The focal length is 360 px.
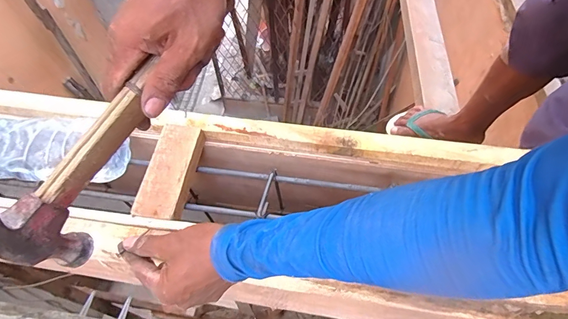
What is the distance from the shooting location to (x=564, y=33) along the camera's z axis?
590mm

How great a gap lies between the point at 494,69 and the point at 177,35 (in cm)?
77.1

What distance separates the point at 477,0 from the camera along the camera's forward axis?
6.871ft

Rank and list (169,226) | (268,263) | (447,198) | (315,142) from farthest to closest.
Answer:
(315,142)
(169,226)
(268,263)
(447,198)

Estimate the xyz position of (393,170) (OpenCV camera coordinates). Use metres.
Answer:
(0.153, 0.015, 0.498)

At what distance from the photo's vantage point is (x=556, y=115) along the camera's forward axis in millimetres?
464

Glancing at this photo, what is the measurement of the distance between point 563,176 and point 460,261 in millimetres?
76

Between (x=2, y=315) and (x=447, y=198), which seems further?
(x=2, y=315)

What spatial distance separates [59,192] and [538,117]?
56.8 cm

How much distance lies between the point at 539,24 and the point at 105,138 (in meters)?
0.703

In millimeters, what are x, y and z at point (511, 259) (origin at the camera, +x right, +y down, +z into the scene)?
(132, 58, 206)

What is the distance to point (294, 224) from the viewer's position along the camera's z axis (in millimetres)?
321

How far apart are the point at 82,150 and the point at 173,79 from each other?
0.085 meters

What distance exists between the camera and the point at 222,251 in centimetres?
33.9

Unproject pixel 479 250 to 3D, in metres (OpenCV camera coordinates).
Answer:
(0.120, 0.056, 0.217)

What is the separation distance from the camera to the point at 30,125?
19.46 inches

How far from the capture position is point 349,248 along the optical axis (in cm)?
27.5

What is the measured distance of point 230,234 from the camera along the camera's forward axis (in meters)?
0.345

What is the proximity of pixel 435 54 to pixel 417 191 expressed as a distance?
1.155 metres

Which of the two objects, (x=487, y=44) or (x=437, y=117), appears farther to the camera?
(x=487, y=44)

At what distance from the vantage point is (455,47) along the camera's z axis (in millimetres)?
2212

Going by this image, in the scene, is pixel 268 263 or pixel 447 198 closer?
pixel 447 198

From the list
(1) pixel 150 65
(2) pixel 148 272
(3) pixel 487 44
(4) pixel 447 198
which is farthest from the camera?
(3) pixel 487 44
